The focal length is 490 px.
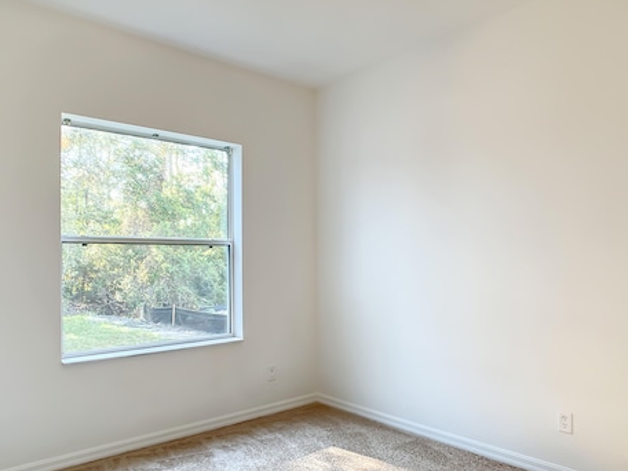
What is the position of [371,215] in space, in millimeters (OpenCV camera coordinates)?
(444, -150, 3716)

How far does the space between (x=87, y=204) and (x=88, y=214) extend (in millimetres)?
61

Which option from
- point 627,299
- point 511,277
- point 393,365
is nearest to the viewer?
point 627,299

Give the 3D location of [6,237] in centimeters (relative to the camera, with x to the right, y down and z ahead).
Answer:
(-169, 2, 277)

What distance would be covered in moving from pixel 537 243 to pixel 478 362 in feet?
2.73

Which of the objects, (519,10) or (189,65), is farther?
(189,65)

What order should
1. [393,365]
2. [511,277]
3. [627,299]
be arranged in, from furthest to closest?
[393,365], [511,277], [627,299]

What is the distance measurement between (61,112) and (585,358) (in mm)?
3272

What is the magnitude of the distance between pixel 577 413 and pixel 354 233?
1.99m

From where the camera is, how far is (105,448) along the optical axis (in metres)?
3.02

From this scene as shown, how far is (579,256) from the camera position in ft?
8.31

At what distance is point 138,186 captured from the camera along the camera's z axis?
3361mm

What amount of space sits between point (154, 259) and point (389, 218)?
169cm

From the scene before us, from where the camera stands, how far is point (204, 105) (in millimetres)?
3580

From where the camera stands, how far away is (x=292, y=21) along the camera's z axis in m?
3.06

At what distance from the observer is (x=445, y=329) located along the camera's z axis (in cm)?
316

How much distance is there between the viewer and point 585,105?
2540mm

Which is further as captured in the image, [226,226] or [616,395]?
[226,226]

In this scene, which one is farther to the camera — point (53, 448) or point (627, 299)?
point (53, 448)

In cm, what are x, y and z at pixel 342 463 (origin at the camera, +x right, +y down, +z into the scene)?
(17, 136, 283)

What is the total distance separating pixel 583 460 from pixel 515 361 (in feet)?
1.98

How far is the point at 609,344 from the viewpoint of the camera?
2402 mm

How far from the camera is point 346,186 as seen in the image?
394 centimetres
